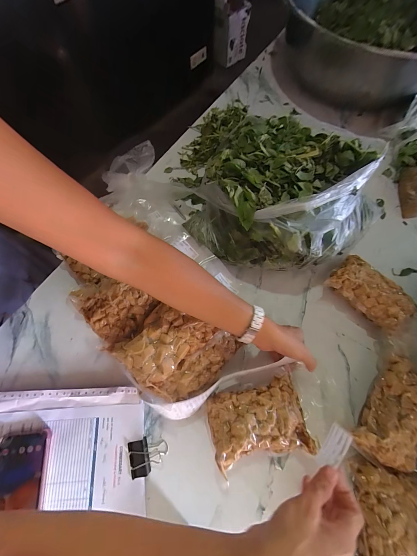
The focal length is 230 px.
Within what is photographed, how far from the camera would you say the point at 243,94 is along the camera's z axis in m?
0.67

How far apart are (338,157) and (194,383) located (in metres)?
0.50

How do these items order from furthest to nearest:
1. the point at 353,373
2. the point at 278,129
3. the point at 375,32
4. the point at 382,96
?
the point at 375,32, the point at 382,96, the point at 278,129, the point at 353,373

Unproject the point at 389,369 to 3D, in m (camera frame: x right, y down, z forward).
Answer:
(0.300, 0.151, 0.387)

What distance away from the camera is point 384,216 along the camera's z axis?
539 mm

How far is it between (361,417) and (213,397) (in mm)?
246

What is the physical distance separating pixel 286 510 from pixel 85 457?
0.34m

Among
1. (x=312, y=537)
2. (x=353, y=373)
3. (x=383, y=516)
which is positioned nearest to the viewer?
(x=312, y=537)

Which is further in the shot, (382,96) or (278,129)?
(382,96)

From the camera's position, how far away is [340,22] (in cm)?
72.9

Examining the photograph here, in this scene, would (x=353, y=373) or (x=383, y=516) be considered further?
(x=353, y=373)

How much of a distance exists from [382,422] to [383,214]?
1.423 ft

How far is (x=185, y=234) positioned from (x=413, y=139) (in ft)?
1.87

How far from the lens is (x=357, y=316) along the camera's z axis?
0.46 m

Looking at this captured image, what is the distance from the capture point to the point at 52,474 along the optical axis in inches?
14.57

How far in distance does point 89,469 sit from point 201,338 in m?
0.29

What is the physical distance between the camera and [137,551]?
199mm

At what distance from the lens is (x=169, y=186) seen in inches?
20.42

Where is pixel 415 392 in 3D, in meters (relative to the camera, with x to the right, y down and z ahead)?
(0.319, 0.176, 0.360)

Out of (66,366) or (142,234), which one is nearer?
(142,234)

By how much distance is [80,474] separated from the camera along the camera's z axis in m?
0.38

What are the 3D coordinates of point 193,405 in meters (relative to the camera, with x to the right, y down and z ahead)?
(-0.023, 0.194, 0.358)

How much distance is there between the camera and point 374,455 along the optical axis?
344 mm
